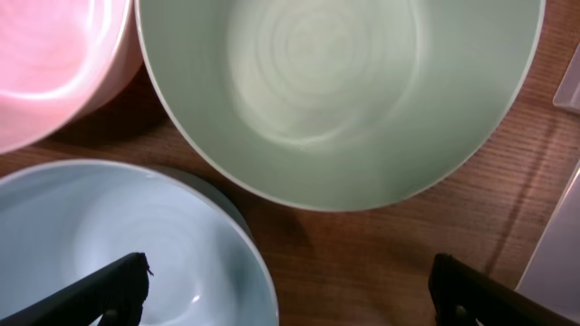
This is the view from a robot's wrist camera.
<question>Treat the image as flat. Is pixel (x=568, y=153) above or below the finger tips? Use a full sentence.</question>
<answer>Pixel (x=568, y=153) appears above the finger tips in the image.</answer>
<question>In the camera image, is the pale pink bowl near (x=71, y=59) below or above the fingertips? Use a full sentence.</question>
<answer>In the camera image, the pale pink bowl near (x=71, y=59) is above the fingertips.</answer>
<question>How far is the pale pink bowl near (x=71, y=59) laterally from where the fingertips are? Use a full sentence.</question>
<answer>The lateral move that lines the hand up with the pale pink bowl near (x=71, y=59) is 96mm left.</answer>
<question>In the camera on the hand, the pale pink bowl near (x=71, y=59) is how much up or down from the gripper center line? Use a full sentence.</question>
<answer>To line the gripper up with the pale pink bowl near (x=71, y=59) in its own frame, it must move 57mm up.</answer>
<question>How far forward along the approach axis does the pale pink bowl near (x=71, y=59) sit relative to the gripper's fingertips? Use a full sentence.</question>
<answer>Ignoring sideways offset, the pale pink bowl near (x=71, y=59) is ahead of the fingertips along the approach axis by 64mm.</answer>
